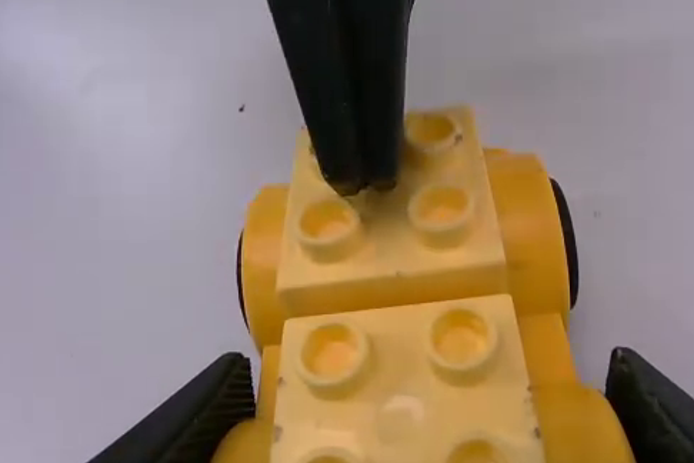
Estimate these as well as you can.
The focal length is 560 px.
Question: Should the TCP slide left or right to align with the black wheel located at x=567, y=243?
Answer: From what I can see, right.

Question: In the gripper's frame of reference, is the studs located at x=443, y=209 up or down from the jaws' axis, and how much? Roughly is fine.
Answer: Go 3 centimeters up.

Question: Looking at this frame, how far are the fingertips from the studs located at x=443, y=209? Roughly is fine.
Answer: approx 3 centimeters

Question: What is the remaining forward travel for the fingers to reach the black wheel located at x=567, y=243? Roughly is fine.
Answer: The black wheel located at x=567, y=243: 2 centimeters.

